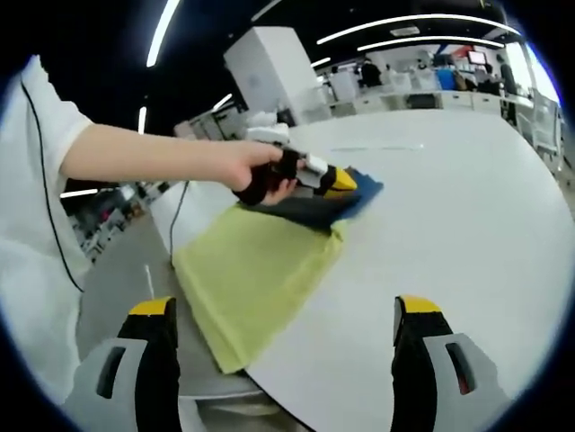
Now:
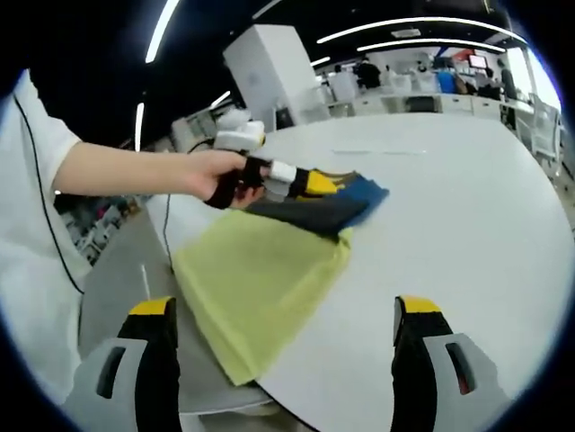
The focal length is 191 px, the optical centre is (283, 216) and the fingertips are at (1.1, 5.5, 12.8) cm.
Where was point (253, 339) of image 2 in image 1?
[245, 330]
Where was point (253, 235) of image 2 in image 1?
[251, 230]
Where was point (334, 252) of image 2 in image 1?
[326, 245]
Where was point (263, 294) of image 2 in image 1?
[257, 287]
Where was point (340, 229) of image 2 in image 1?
[333, 222]
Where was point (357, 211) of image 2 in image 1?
[349, 204]
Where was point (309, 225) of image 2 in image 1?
[303, 219]
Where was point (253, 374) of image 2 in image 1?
[243, 363]
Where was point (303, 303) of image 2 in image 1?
[294, 295]
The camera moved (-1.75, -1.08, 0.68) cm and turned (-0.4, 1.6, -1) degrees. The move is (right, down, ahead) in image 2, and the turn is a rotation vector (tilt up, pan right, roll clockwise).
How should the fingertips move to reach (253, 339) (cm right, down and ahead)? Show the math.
Match in image 1: (245, 330)
Lens distortion: too large to triangulate
Estimated depth: about 19.1 cm
Right of the camera: about -3.6 cm
Down from the camera: about 14.6 cm
From the fingertips = (right, down, depth) - fingertips = (-3.6, 14.6, 19.1) - (1.1, 5.5, 12.8) = (-4.7, 9.1, 6.3) cm
Would closing now pinch that exact spot? no
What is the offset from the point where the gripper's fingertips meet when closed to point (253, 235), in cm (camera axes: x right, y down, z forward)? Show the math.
Match in image 1: (251, 230)
Lens distortion: small
Corrected for the turn = (251, 230) rotated by (0.4, -1.6, 1) degrees = (245, 228)
Shift in x = 245 - 253 = -8 px, too small to triangulate
Estimated depth: about 37.2 cm
Right of the camera = (x - centre x) * depth / focal length = (253 - 283) * 37.2 / 191 = -5.8 cm
Down from the camera = (y - centre y) * depth / focal length = (235 - 216) * 37.2 / 191 = 3.7 cm
From the fingertips = (right, down, depth) - fingertips = (-5.8, 3.7, 37.2) - (1.1, 5.5, 12.8) = (-6.9, -1.8, 24.4) cm
Would closing now pinch that exact spot? no
